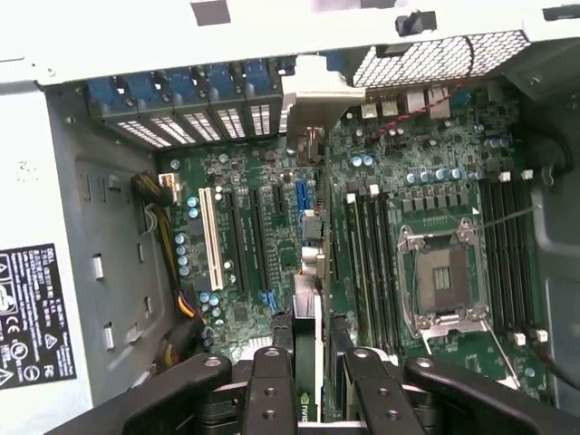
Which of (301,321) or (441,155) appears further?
(441,155)

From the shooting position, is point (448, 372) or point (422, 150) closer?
point (448, 372)

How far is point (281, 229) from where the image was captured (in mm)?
313

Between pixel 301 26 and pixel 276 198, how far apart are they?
0.16 metres

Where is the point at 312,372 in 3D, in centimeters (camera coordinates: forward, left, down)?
(13.0, -0.8, 5.5)

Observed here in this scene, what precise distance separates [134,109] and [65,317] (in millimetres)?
115

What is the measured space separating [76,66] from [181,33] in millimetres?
50

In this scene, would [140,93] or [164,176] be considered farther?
[164,176]

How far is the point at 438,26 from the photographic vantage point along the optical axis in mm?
165

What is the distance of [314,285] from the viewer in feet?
0.49

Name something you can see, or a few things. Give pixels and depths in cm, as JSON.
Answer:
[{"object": "empty processor socket", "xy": [449, 276], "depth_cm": 31.8}, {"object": "gpu", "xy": [309, 335], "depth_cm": 13.5}, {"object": "motherboard", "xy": [246, 290], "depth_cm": 30.7}]

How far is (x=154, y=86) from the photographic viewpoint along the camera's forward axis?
0.19m

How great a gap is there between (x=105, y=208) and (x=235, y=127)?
0.349 feet

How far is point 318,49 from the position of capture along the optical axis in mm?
162

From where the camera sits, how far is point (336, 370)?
0.376 feet

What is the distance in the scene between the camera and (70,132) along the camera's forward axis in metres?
0.18

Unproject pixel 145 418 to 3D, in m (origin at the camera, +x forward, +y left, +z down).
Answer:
(0.078, 0.032, 0.044)

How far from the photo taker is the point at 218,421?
0.312 ft
